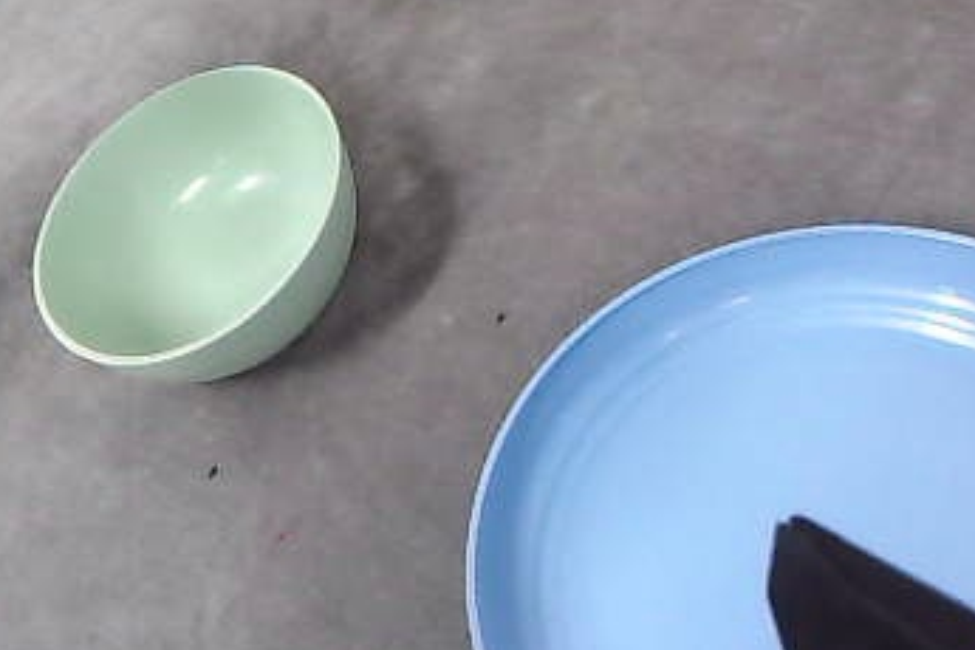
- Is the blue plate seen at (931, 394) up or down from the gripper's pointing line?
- It's down.
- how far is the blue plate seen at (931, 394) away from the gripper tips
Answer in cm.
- That's about 31 centimetres.
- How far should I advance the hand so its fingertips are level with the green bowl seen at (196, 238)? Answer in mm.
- Still 417 millimetres.
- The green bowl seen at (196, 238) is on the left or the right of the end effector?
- I'm going with left.
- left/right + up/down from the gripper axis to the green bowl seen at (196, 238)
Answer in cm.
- Shift 5 centimetres left and 12 centimetres down.
